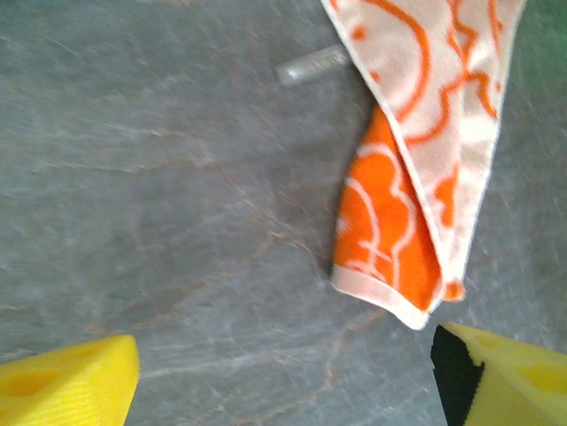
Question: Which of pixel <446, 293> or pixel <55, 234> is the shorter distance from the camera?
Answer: Pixel <55, 234>.

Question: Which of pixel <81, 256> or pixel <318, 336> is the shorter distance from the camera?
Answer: Pixel <81, 256>.

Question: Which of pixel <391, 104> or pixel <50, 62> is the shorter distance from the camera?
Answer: Pixel <50, 62>.

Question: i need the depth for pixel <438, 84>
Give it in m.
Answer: 0.249 metres.

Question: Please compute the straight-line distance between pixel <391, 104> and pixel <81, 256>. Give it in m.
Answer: 0.225 metres.

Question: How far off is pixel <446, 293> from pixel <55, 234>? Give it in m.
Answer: 0.281 metres.

